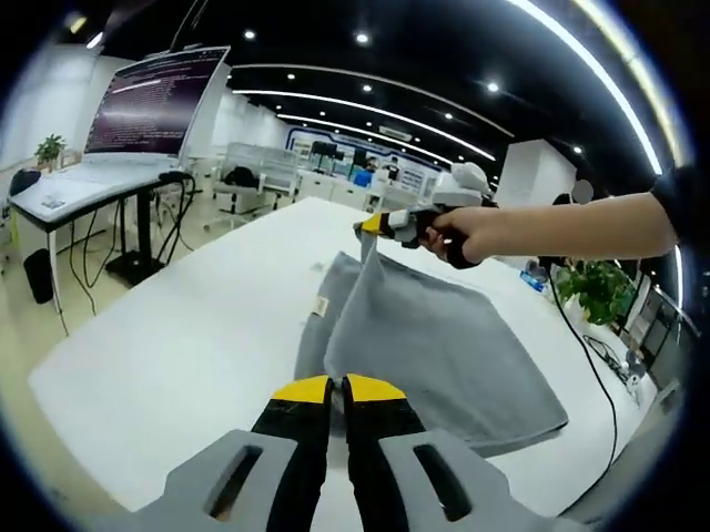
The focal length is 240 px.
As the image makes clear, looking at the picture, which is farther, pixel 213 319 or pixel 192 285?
pixel 192 285

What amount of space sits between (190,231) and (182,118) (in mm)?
2349

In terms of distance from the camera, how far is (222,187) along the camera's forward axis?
6.906 ft

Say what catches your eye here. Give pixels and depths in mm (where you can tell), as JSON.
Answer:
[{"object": "grey towel", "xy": [433, 338], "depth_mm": 288}, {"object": "large screen", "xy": [155, 100]}, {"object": "potted plant", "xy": [599, 288]}, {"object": "white table", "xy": [189, 344], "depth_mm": 174}, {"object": "small tag", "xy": [322, 305], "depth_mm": 299}, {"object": "black cable", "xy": [592, 367]}]

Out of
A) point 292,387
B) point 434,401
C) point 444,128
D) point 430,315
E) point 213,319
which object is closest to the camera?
point 292,387

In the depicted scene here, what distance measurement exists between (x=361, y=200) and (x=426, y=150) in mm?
3849

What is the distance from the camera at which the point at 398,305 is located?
0.331 meters

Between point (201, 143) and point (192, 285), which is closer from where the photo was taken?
point (192, 285)

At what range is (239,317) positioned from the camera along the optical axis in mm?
233

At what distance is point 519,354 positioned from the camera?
311 millimetres

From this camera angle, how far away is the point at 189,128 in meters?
0.257

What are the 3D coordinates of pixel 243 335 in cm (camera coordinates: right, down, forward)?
(-10.4, 6.6, 21.3)

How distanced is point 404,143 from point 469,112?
230.2 cm

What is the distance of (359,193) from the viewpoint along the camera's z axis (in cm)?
269.8

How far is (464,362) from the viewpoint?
261 mm

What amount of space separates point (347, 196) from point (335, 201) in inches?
6.13

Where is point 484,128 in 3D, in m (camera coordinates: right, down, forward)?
(2.733, -2.822, 3.468)

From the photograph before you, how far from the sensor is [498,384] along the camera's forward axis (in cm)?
23.3
